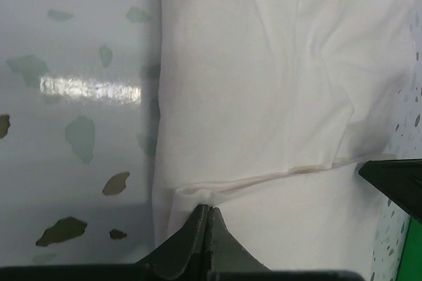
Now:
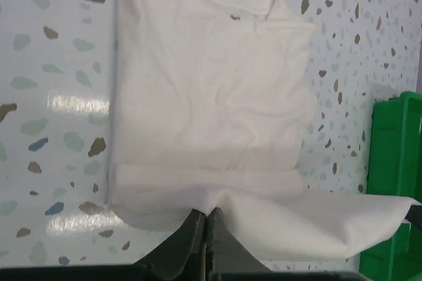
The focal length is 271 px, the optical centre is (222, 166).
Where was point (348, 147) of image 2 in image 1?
[388, 247]
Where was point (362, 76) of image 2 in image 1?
hidden
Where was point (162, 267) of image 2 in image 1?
on the gripper
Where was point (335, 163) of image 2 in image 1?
[374, 273]
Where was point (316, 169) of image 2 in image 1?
out of view
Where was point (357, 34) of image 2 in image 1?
[419, 115]
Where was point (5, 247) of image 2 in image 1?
out of view
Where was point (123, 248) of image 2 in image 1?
out of view
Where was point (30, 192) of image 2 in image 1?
out of view
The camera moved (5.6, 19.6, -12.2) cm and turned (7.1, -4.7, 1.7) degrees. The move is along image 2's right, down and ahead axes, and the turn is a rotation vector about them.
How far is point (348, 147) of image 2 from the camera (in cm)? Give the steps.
Same point in image 1: (388, 247)
Lens distortion: small
Without the rotation = (388, 247) rotated by (-7.1, 4.7, -1.7) degrees = (432, 285)
Disparity in y = 285 - 147 = 138 px
Pixels from centre = 285 - 166 = 119 px
Depth = (focal length × move down - pixels from centre × move ahead) / disparity = (271 × 19.6 - 119 × (-12.2)) / 138 = (5311.6 - (-1451.8)) / 138 = 6763.4 / 138 = 49.0 cm
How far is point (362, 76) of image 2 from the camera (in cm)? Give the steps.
Same point in image 1: hidden, so can't triangulate
Depth by eye ≈ 48.4 cm
